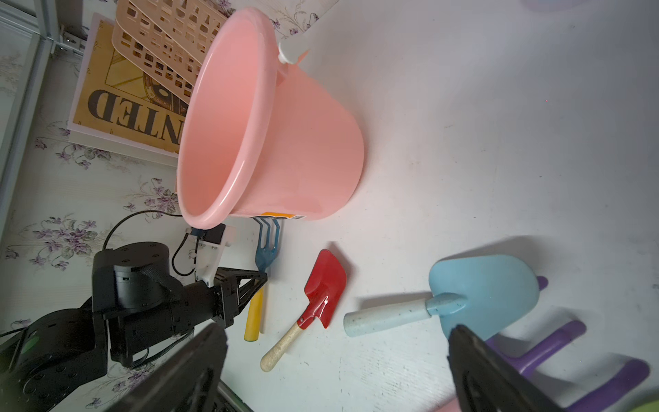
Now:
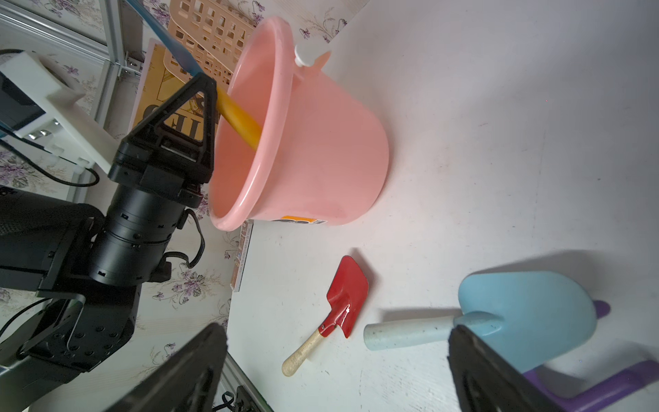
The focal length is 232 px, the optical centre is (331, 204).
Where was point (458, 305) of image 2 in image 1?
[429, 288]
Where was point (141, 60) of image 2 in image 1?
[82, 37]
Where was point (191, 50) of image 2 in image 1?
[146, 32]
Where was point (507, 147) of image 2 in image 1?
[468, 147]
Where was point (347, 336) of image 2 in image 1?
[326, 326]
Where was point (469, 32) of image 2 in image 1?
[436, 40]
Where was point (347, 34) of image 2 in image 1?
[320, 30]
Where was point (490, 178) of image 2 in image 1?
[455, 175]
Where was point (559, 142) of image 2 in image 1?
[510, 144]
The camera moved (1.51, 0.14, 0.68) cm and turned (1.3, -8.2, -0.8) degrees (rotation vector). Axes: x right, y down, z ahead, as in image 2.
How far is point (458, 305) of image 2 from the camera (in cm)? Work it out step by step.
Same point in image 1: (429, 288)
Lens distortion: small, but non-square pixels can throw off triangulation
Estimated depth ≈ 22.1 cm
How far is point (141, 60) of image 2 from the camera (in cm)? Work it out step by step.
Same point in image 1: (82, 37)
Lens distortion: small, but non-square pixels can throw off triangulation
Estimated depth ≈ 66.2 cm
